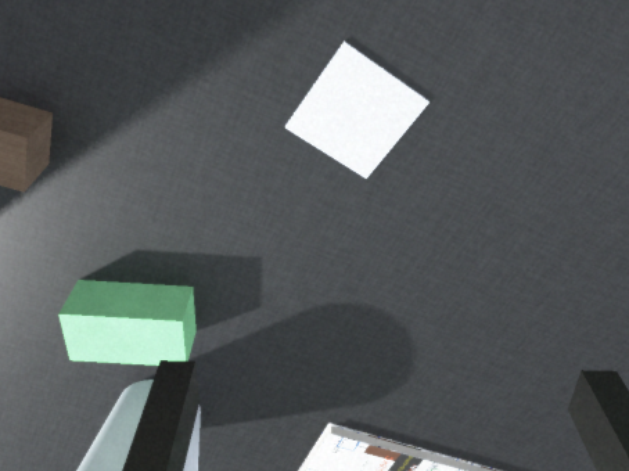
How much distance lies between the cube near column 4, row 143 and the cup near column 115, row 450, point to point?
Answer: about 197 millimetres
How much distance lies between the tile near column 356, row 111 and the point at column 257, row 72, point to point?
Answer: about 54 millimetres
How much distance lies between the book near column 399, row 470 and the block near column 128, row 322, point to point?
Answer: about 249 millimetres
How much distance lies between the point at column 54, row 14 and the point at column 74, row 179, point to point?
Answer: about 90 millimetres
